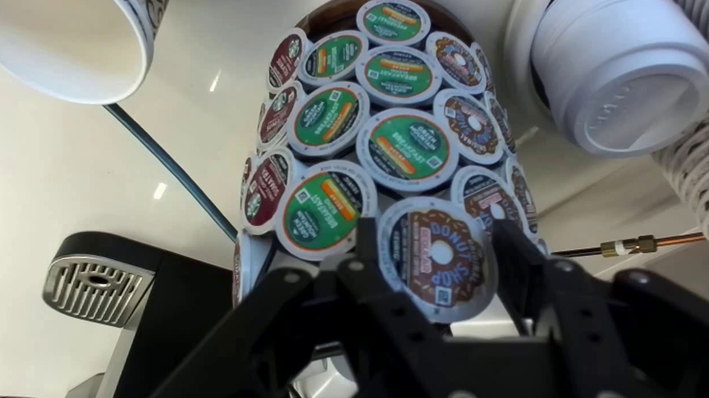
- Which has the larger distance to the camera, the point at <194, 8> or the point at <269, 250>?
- The point at <194, 8> lies farther out.
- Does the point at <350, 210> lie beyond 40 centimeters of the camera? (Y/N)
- N
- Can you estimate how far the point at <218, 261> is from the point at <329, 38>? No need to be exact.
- It comes to 43 centimeters.
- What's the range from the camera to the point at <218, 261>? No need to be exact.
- Approximately 62 centimeters.
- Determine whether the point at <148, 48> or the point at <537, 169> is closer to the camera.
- The point at <148, 48>.
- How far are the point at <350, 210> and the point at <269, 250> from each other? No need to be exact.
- About 6 centimeters apart.
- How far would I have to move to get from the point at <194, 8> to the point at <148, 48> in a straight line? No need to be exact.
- The distance is about 14 centimeters.
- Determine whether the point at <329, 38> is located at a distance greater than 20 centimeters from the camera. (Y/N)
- Y
